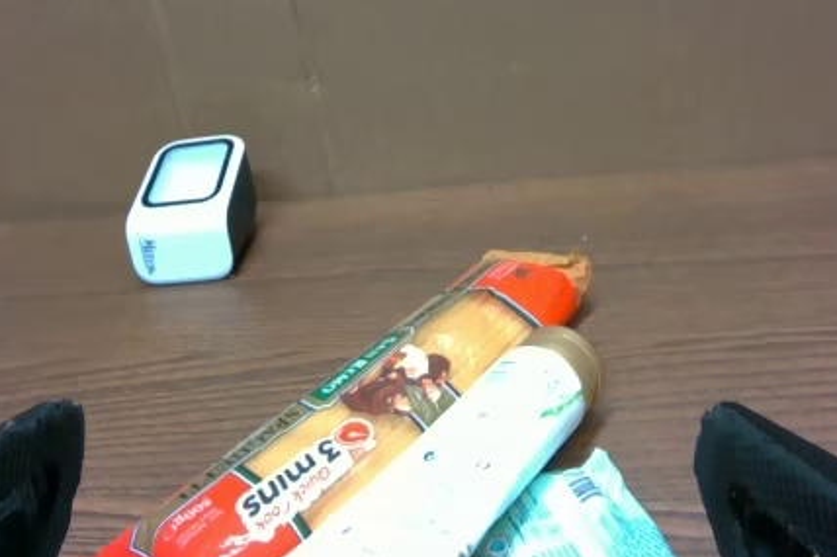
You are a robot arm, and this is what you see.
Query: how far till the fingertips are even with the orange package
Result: 124 millimetres
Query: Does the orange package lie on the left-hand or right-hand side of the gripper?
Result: left
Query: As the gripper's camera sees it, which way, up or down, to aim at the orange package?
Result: down
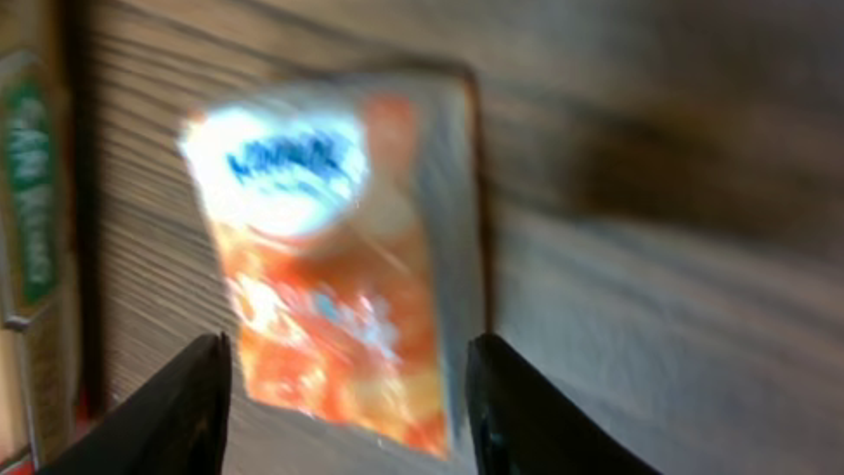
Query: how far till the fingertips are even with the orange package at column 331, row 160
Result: 15 millimetres
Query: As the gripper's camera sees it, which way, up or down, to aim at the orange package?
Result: up
